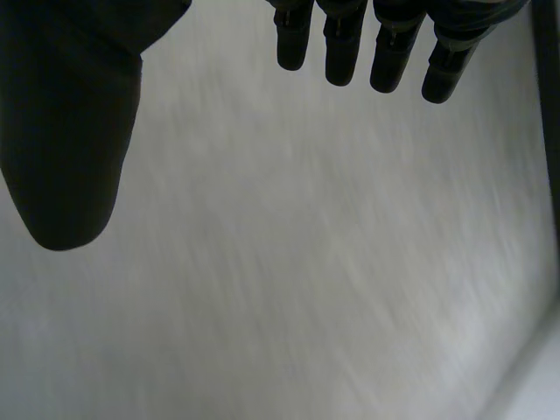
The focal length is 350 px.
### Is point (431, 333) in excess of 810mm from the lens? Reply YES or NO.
YES

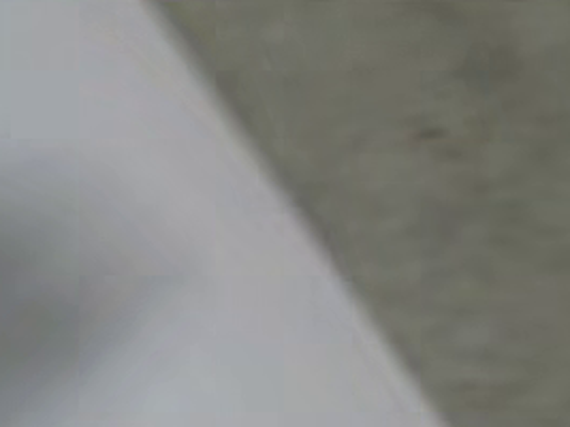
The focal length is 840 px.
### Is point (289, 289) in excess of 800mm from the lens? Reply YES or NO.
NO

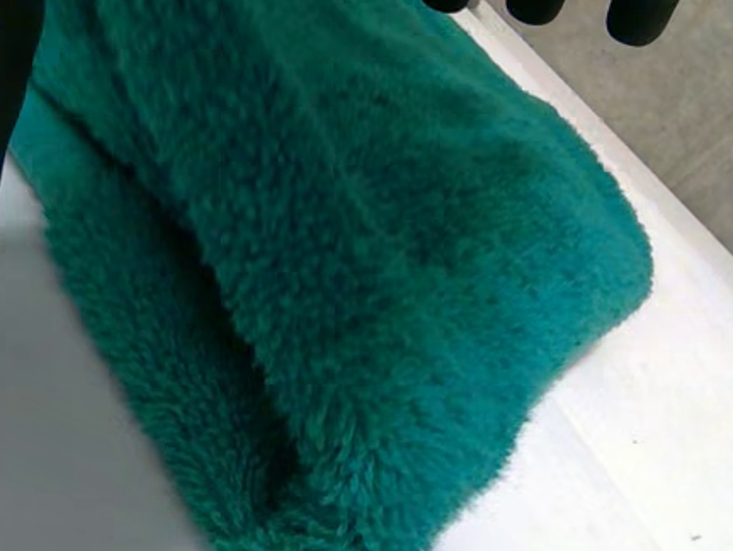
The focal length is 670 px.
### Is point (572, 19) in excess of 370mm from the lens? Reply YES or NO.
YES

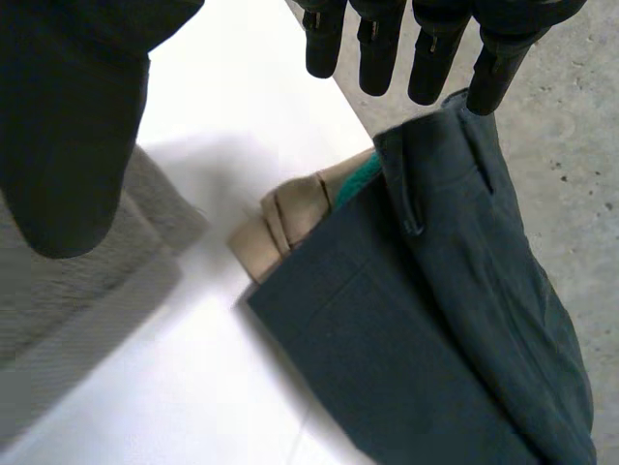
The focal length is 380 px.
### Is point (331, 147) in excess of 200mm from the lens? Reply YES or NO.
YES

